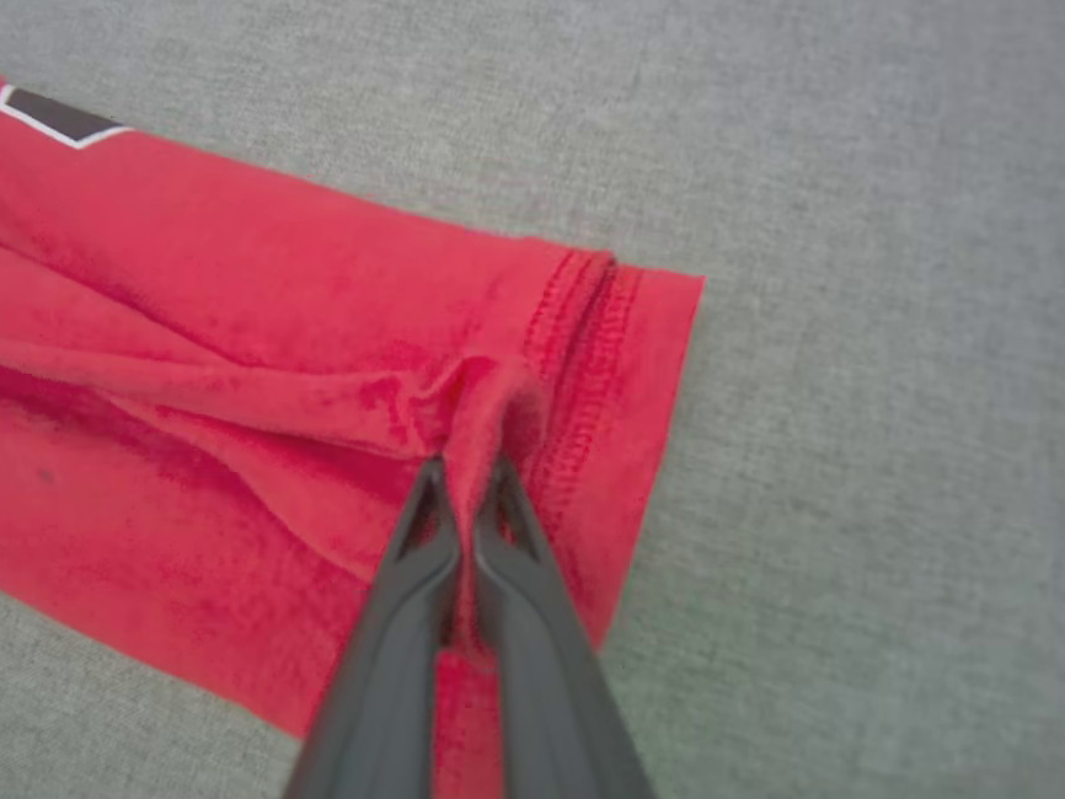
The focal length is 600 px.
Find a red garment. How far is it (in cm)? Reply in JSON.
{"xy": [170, 369], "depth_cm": 13.5}
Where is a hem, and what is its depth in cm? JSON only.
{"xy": [613, 369], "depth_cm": 11.5}
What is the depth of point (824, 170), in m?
0.143
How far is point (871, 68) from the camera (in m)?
0.151
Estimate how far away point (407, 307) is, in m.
0.133
